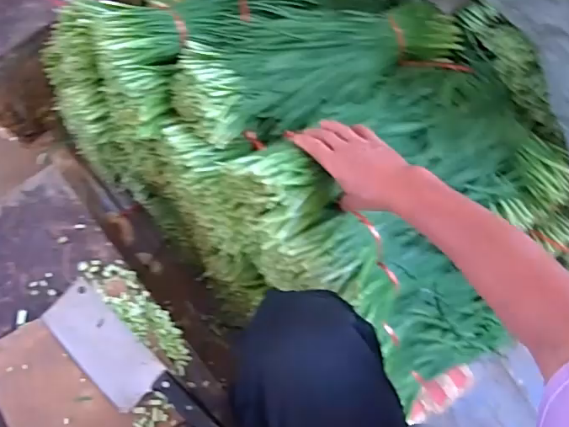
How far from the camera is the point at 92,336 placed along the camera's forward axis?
633 millimetres

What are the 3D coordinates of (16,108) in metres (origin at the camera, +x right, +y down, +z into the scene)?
(-0.539, -0.222, 0.937)

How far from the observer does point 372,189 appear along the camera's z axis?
59.5 cm

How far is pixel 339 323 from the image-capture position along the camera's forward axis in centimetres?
47.5

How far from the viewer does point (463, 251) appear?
1.593 feet

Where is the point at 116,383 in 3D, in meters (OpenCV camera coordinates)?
(-0.213, 0.217, 0.613)

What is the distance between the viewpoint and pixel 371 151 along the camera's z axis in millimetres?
617

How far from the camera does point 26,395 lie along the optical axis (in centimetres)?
60.2

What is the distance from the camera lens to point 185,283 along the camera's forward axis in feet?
3.14

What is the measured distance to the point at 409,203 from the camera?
1.783ft

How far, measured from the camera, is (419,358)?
843mm
